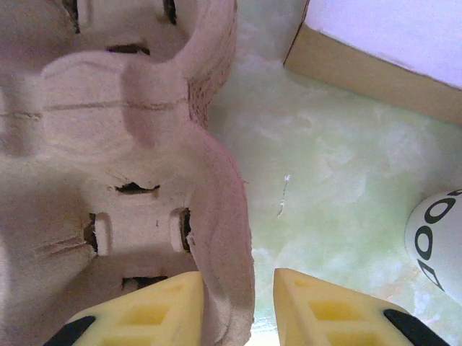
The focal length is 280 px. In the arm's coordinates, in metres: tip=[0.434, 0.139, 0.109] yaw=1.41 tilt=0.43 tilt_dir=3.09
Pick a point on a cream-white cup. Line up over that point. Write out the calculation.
Cream-white cup: pixel (434, 227)
Going straight down, the gripper lands at: (244, 226)
Gap right in the picture ≈ 0.108 m
Gap up in the picture ≈ 0.002 m
Picture right, in the arm's axes = (cos(yaw), sin(yaw)) = (cos(1.41), sin(1.41)) = (0.160, 0.987)
Picture up, in the arm's axes = (-sin(yaw), cos(yaw)) = (-0.987, 0.160)
Move = gap right × picture right + gap up × picture up = 0.108 × (0.160, 0.987) + 0.002 × (-0.987, 0.160) = (0.015, 0.107) m
New position = tip + move = (0.434, 0.139) + (0.015, 0.107) = (0.449, 0.246) m
Distance to move = √(0.015² + 0.107²) = 0.108 m
Lined up before the move (within 0.02 m)? 0.108 ≥ 0.02, so no
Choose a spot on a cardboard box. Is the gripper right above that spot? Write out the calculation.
Cardboard box: pixel (387, 59)
Going straight down, the gripper lands at: (244, 226)
Gap right in the picture ≈ 0.068 m
Gap up in the picture ≈ 0.086 m
Picture right, in the arm's axes = (cos(yaw), sin(yaw)) = (cos(1.41), sin(1.41)) = (0.160, 0.987)
Picture up, in the arm's axes = (-sin(yaw), cos(yaw)) = (-0.987, 0.160)
Move = gap right × picture right + gap up × picture up = 0.068 × (0.160, 0.987) + 0.086 × (-0.987, 0.160) = (-0.074, 0.081) m
New position = tip + move = (0.434, 0.139) + (-0.074, 0.081) = (0.360, 0.220) m
Distance to move = √((-0.074)² + 0.081²) = 0.110 m
Lined up (within 0.02 m)? 0.110 ≥ 0.02, so no
